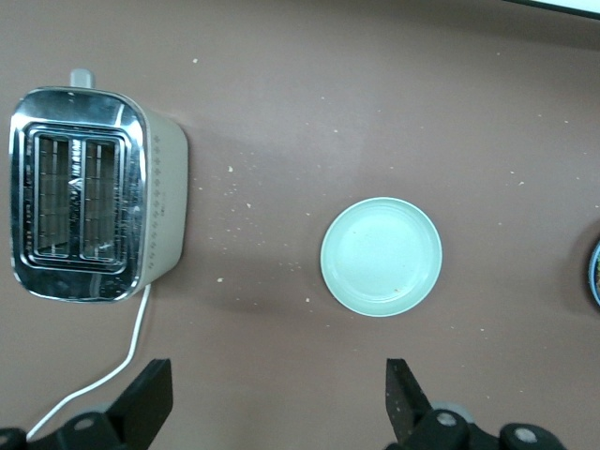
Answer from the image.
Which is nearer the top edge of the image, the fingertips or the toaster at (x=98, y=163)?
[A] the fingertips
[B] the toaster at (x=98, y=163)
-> B
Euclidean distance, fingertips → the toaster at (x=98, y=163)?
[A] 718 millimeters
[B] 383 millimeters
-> B
